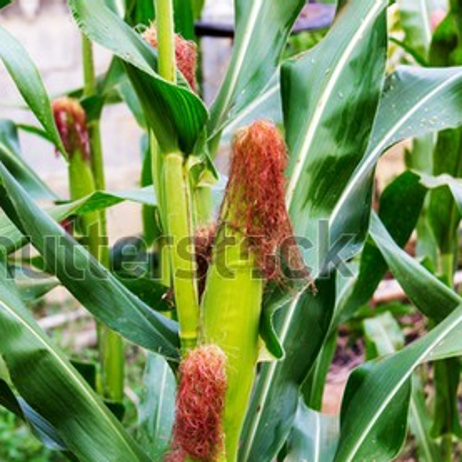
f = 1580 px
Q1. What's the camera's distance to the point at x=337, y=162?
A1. ~104.1 cm

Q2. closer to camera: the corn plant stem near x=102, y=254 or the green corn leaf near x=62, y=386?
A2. The green corn leaf

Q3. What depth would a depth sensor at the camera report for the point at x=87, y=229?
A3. ~152.4 cm

